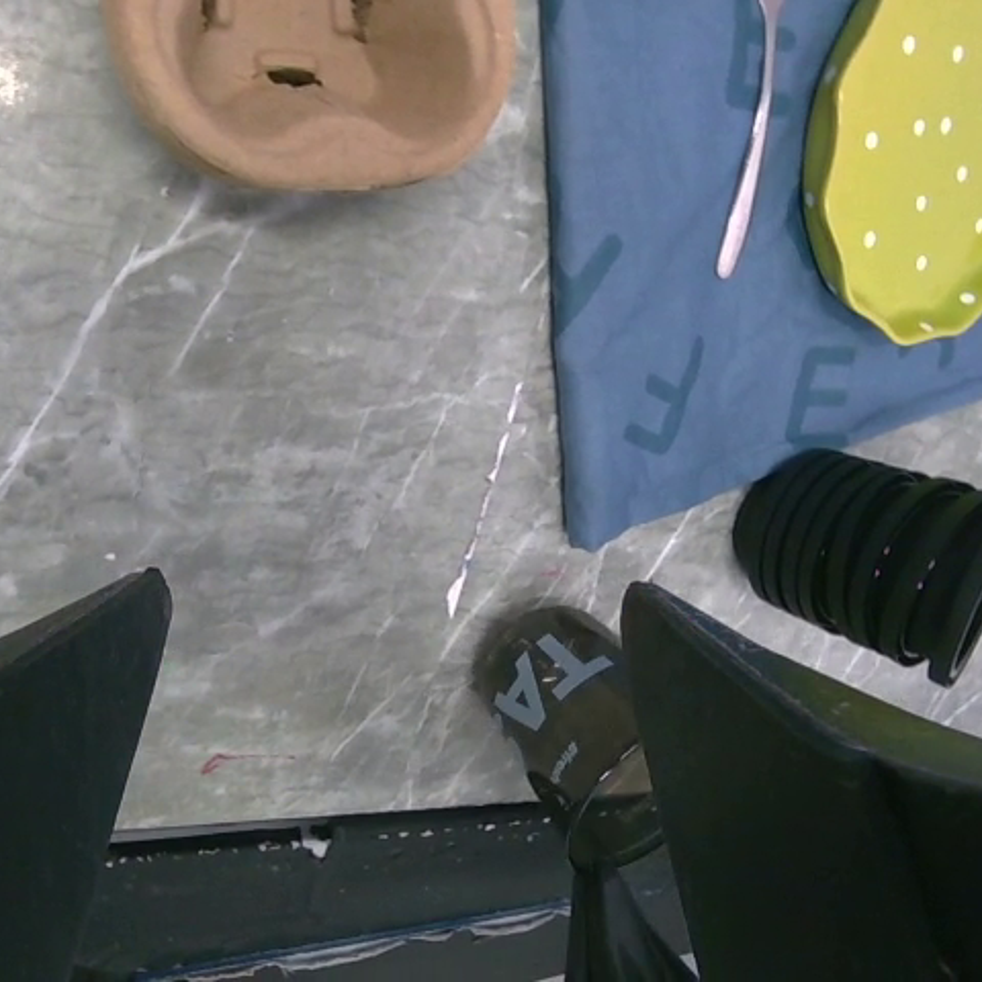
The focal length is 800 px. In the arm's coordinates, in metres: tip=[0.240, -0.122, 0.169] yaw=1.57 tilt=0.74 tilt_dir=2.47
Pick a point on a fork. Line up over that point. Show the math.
Fork: at (737, 226)
Going straight down, the gripper lands at: (188, 418)
Offset right in the image: about 0.247 m
Offset up in the image: about 0.066 m
Image right, in the arm's axes = (cos(yaw), sin(yaw)) = (cos(1.57), sin(1.57)) = (0.001, 1.000)
Image up, in the arm's axes = (-sin(yaw), cos(yaw)) = (-1.000, 0.001)
Move = offset right * image right + offset up * image up = 0.247 * (0.001, 1.000) + 0.066 * (-1.000, 0.001) = (-0.066, 0.247) m
Goal = tip + move = (0.240, -0.122) + (-0.066, 0.247) = (0.174, 0.125) m
Length of the move = sqrt((-0.066)^2 + 0.247^2) = 0.256 m
Lined up before moving (within 0.02 m)? 0.256 >= 0.02, so no
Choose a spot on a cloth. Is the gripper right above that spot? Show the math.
Cloth: at (700, 379)
Going straight down, the gripper lands at: (188, 418)
Offset right in the image: about 0.234 m
Offset up in the image: about -0.003 m
Image right, in the arm's axes = (cos(yaw), sin(yaw)) = (cos(1.57), sin(1.57)) = (0.001, 1.000)
Image up, in the arm's axes = (-sin(yaw), cos(yaw)) = (-1.000, 0.001)
Move = offset right * image right + offset up * image up = 0.234 * (0.001, 1.000) + (-0.003) * (-1.000, 0.001) = (0.003, 0.234) m
Goal = tip + move = (0.240, -0.122) + (0.003, 0.234) = (0.243, 0.112) m
Length of the move = sqrt(0.003^2 + 0.234^2) = 0.234 m
Lined up (within 0.02 m)? 0.234 >= 0.02, so no
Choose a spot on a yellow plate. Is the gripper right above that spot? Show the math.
Yellow plate: at (946, 111)
Going straight down, the gripper lands at: (188, 418)
Offset right in the image: about 0.373 m
Offset up in the image: about 0.121 m
Image right, in the arm's axes = (cos(yaw), sin(yaw)) = (cos(1.57), sin(1.57)) = (0.001, 1.000)
Image up, in the arm's axes = (-sin(yaw), cos(yaw)) = (-1.000, 0.001)
Move = offset right * image right + offset up * image up = 0.373 * (0.001, 1.000) + 0.121 * (-1.000, 0.001) = (-0.121, 0.373) m
Goal = tip + move = (0.240, -0.122) + (-0.121, 0.373) = (0.119, 0.251) m
Length of the move = sqrt((-0.121)^2 + 0.373^2) = 0.392 m
Lined up (within 0.02 m)? 0.392 >= 0.02, so no
